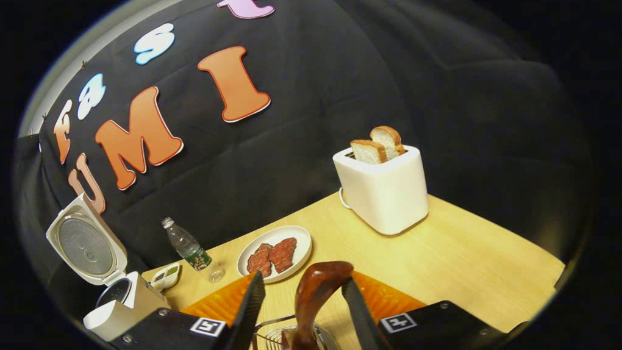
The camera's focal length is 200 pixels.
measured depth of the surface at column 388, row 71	24 in
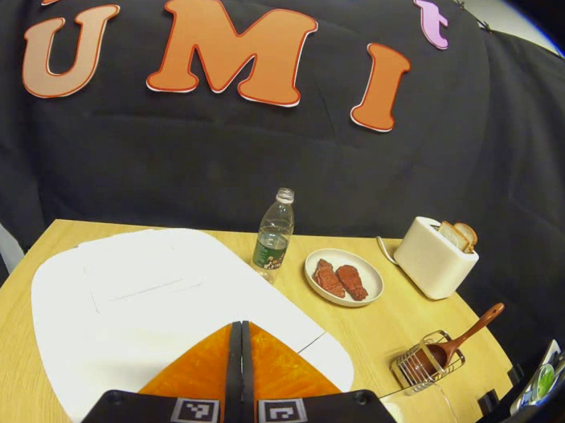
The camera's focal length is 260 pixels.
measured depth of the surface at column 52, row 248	17 in
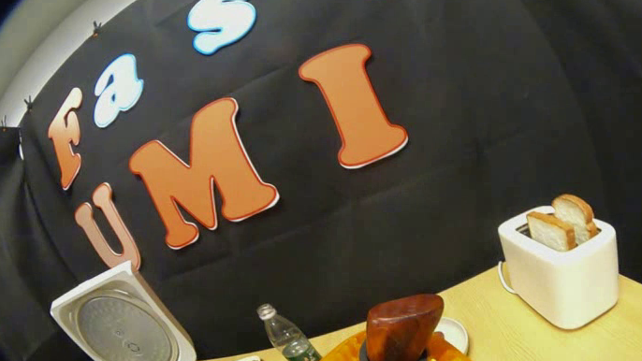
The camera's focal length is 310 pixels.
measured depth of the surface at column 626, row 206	18 in
